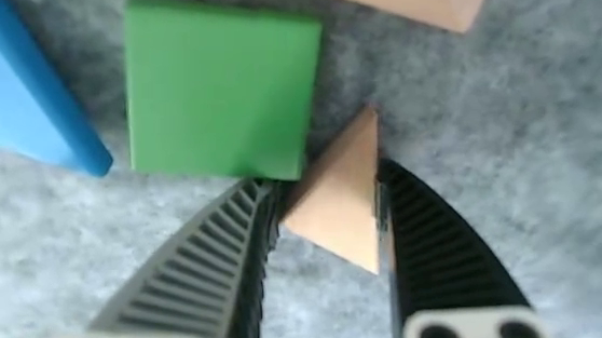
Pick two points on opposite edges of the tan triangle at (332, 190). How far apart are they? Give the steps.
Real size ≈ 2.1 cm
Edges: (292, 190), (376, 190)
Apparent size = 376 − 292 = 84 px
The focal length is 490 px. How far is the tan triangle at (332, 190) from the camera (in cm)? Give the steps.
Depth = focal length × real size ÷ apparent size = 490 × 2.1 ÷ 84 = 12.2 cm
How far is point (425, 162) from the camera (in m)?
0.124
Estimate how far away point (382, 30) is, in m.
0.106
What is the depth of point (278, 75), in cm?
9.8
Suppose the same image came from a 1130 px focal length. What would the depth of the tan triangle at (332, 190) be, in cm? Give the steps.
Depth = focal length × real size ÷ apparent size = 1130 × 2.1 ÷ 84 = 28.2 cm
